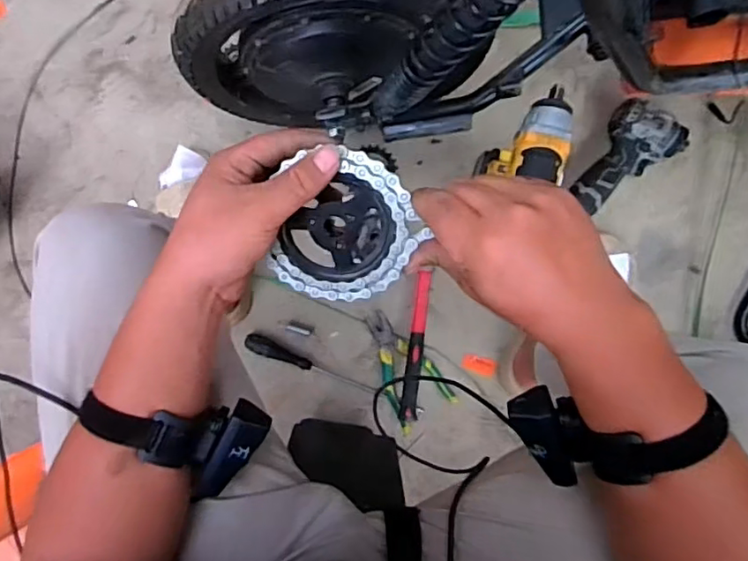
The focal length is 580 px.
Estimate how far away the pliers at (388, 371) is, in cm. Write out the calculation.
Edge pixels: (375, 309), (406, 435)
Actual size parallel to the image plane ≈ 20.9 cm
Size in the image = sqrt((406 - 375)^2 + (435 - 309)^2) = 130 px
Depth = focal length * actual size / size in the image = 580 * 20.9 / 130 = 93.2 cm
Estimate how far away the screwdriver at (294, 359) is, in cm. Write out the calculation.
Edge pixels: (243, 341), (375, 390)
Actual size parallel to the image plane ≈ 23.1 cm
Size in the image = sqrt((375 - 243)^2 + (390 - 341)^2) = 141 px
Depth = focal length * actual size / size in the image = 580 * 23.1 / 141 = 95.0 cm
